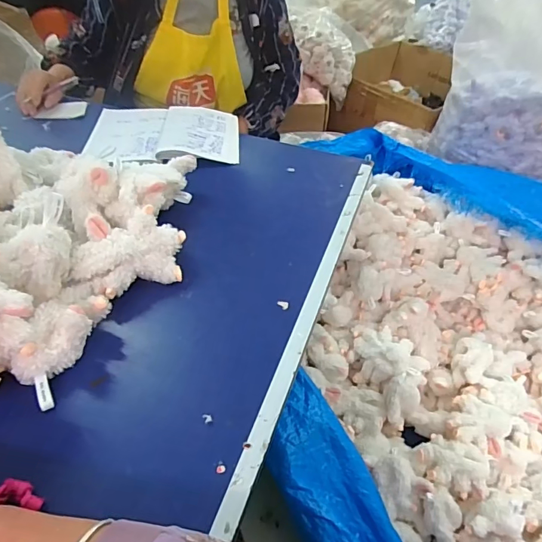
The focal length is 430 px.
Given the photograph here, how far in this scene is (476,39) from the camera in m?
1.167

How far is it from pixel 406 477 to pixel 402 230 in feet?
1.901

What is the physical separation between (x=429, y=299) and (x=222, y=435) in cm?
76.9

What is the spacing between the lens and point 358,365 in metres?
1.011

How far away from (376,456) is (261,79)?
0.883m

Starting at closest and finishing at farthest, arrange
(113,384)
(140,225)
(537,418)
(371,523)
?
(113,384)
(140,225)
(371,523)
(537,418)

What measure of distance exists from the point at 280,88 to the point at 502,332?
31.53 inches

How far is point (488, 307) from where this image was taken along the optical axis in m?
1.044

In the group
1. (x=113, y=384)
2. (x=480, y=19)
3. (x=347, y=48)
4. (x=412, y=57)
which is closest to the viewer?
(x=113, y=384)

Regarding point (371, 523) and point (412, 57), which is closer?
point (371, 523)

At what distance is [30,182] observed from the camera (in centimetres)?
59.5

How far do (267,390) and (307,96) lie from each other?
4.325 ft

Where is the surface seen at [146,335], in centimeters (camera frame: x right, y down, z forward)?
(-14.2, 7.4, 49.6)

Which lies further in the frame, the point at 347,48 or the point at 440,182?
the point at 347,48

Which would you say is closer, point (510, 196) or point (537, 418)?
point (537, 418)

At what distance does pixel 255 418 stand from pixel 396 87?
6.184 ft

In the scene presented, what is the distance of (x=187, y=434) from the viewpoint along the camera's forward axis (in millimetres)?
408

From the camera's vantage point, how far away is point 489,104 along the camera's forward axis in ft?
3.914

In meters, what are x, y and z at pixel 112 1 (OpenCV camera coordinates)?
(-0.333, -0.566, 0.913)

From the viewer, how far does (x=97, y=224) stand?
49.9cm

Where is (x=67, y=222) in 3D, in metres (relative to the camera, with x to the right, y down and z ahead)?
(-0.257, -0.061, 0.550)

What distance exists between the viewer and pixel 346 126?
171.6cm

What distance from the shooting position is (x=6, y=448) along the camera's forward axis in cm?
39.0
